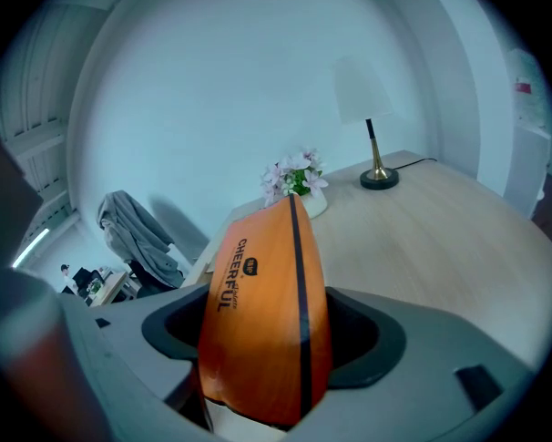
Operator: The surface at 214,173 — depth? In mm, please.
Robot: Estimated at 696 millimetres.
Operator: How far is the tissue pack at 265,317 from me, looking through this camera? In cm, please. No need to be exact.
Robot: 7 centimetres or so.
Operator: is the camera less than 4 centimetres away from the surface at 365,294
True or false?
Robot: false
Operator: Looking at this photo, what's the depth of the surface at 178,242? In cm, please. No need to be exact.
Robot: Depth: 110 centimetres.
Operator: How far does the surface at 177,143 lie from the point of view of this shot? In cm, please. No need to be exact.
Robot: About 62 centimetres from the camera.
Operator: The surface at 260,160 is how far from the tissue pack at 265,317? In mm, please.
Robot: That's roughly 660 millimetres.
